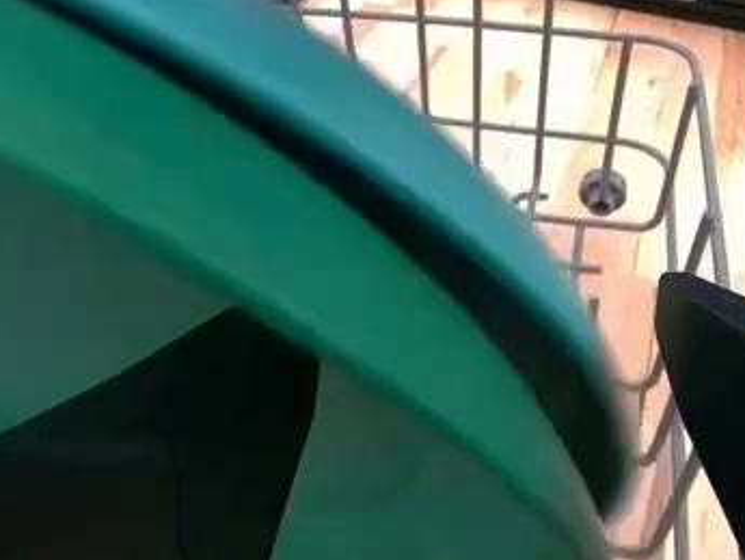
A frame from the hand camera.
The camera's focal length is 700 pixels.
### find the forward offset of the small wheel located at (607, 182) from the fingertips along the tool axis
Use a full sentence.
Looking down the gripper's axis, the fingertips are behind the small wheel located at (607, 182) by 28.8 cm.

### The small wheel located at (607, 182), left or right of the fingertips, and how much? Use a full sentence.
The TCP must translate sideways to align with the small wheel located at (607, 182), by 8.8 cm to the right.

